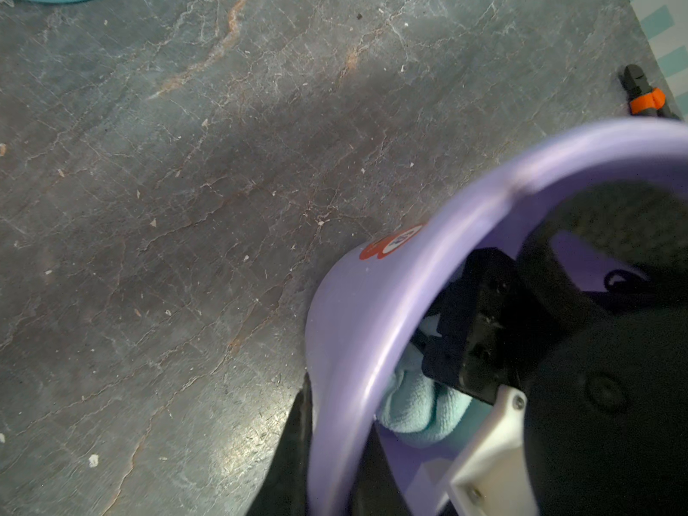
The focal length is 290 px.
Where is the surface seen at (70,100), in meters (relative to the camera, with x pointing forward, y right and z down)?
(0.209, -0.214, -0.115)

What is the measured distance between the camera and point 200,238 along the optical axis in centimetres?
23.2

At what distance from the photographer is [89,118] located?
0.696ft

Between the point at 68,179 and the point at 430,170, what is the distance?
31.6 cm

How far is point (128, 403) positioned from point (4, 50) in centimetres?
26.6

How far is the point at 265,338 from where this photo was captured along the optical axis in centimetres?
24.4

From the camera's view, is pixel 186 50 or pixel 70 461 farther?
pixel 186 50

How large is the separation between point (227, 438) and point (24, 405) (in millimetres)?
142

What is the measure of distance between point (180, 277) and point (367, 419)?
0.212 m

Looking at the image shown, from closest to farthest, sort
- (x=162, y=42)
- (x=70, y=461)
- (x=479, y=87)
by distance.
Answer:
(x=70, y=461), (x=162, y=42), (x=479, y=87)

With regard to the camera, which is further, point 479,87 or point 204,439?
point 479,87

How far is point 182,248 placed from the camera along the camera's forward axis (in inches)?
8.97

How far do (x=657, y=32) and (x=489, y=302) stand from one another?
23.25 inches

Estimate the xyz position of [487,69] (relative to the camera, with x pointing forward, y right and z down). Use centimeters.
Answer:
(33.6, 16.3, -20.2)

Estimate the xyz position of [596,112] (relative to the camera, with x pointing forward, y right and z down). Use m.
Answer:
(0.388, 0.324, -0.177)

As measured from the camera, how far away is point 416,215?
296mm

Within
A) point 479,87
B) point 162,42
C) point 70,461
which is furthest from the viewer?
point 479,87

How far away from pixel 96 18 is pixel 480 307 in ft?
1.128

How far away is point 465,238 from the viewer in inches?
2.76

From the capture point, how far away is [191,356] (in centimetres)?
22.6

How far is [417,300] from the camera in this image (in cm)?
6.8

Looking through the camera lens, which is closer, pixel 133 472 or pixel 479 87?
pixel 133 472

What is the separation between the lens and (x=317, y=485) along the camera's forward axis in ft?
0.214
